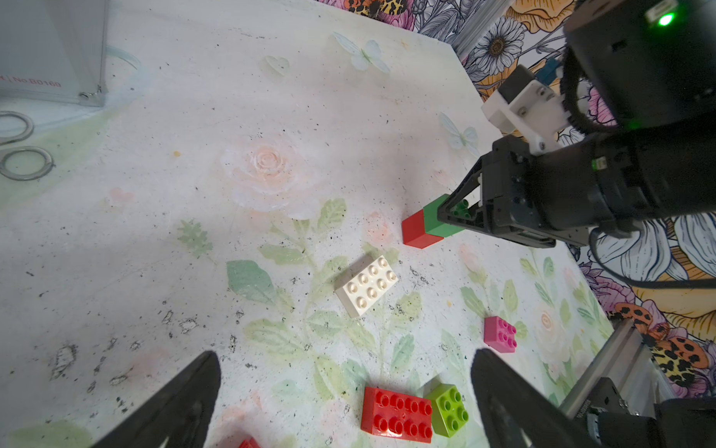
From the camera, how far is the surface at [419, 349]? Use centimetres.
Approx. 29.5 cm.

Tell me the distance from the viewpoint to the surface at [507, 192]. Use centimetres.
Approx. 19.2 cm.

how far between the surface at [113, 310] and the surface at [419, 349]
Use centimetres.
Approx. 27.8 cm.

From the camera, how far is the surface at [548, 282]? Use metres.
Approx. 0.468 m.

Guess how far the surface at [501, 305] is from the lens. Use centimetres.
Approx. 38.7 cm.

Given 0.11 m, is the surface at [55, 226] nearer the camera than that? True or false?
False.

